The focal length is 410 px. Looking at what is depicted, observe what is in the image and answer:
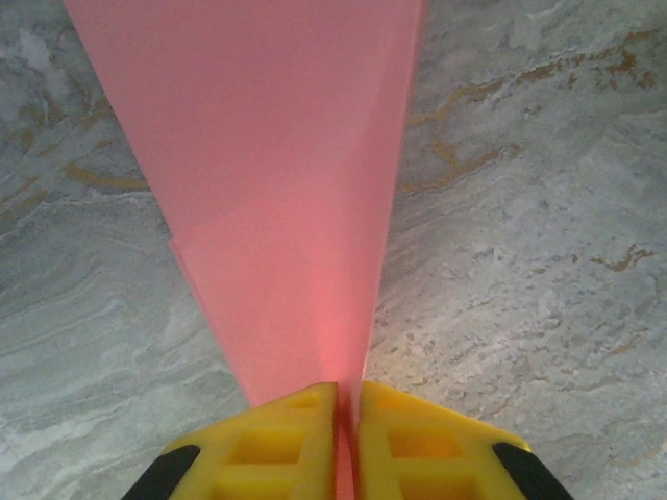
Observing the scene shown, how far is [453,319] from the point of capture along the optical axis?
0.325 feet

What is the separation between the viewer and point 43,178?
92 millimetres

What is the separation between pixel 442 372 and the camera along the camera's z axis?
0.099 meters

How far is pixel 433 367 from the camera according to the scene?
0.099 m

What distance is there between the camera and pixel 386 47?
96 mm

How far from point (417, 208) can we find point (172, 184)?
0.057 meters

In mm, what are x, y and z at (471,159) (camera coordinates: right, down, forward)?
(32, -22, 98)

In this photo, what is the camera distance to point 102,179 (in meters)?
0.093

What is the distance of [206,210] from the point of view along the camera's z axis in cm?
9.3

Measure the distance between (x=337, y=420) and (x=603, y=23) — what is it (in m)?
0.113

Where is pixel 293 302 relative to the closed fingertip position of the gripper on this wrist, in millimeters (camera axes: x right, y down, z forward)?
(-12, -23, 1)

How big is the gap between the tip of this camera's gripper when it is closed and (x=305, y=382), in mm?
10

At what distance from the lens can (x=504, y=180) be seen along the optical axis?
99 mm

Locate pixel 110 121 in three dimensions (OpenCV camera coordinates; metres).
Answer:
(-0.052, -0.030, 0.092)

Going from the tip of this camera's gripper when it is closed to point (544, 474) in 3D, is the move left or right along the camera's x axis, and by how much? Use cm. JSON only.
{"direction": "right", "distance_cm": 2.7}

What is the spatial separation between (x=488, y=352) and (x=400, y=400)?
3.3 centimetres

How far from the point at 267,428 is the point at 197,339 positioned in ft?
0.111

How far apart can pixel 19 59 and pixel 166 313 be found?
6.5 cm

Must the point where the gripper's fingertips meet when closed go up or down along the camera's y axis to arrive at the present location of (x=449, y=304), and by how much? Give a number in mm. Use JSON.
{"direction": "up", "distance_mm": 22}

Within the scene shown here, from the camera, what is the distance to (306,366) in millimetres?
95

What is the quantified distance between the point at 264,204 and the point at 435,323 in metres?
0.049

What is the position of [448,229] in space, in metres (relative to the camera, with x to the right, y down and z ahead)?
(0.026, -0.005, 0.098)
